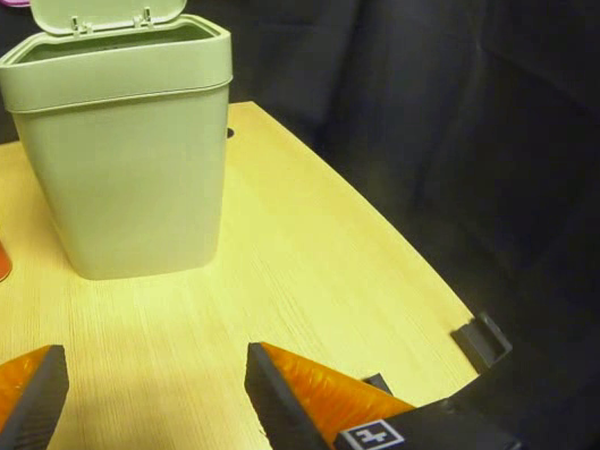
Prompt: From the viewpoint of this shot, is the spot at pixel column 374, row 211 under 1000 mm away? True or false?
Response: True.

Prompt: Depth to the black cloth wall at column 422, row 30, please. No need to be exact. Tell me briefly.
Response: Somewhere near 625 mm.

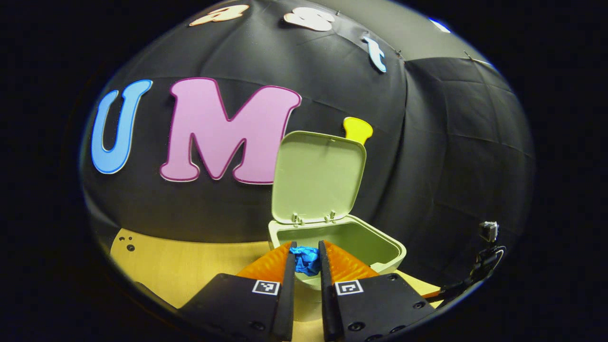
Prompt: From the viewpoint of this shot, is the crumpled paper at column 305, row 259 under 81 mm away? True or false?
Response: False.

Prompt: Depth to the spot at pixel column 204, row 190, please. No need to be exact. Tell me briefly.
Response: Somewhere near 346 mm.

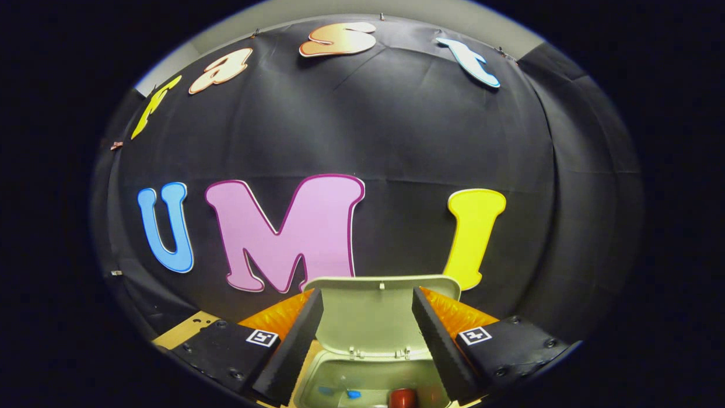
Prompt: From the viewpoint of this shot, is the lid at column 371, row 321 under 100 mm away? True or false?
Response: False.

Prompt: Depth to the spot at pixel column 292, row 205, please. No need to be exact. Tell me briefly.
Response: Somewhere near 324 mm.

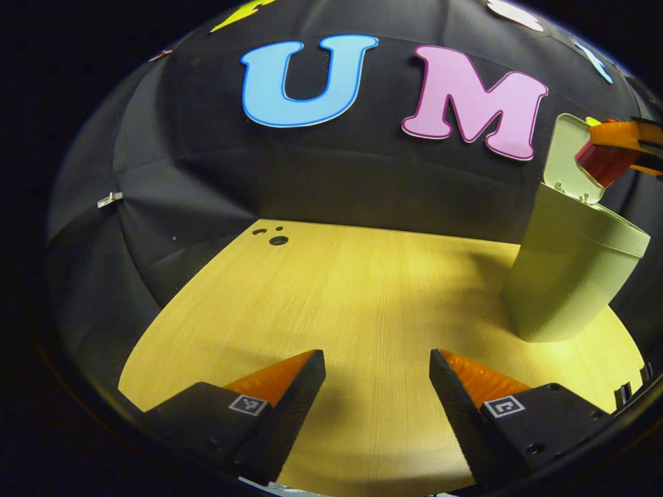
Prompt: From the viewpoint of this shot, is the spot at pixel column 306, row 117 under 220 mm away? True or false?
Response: False.

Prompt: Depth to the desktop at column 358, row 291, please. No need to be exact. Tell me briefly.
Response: Somewhere near 432 mm.

